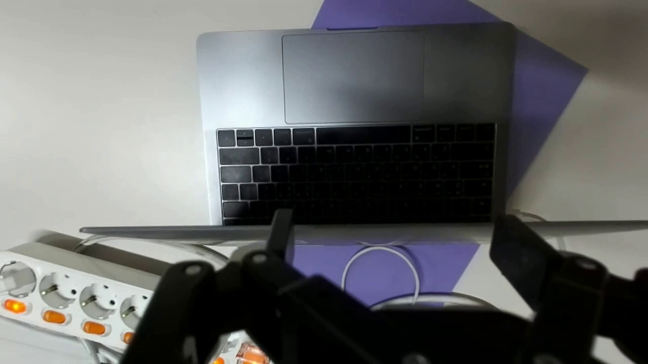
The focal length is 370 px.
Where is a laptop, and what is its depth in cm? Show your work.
Pixel: (356, 115)
Opposite edges: (204, 131), (508, 122)
Apparent size = √((508 - 204)² + (131 - 122)²) = 304 px
Physical size ≈ 30.4 cm
Distance = focal length · physical size / apparent size = 370 · 30.4 / 304 = 37.0 cm
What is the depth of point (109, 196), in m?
0.402
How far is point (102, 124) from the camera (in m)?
0.389
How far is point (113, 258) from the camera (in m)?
0.413
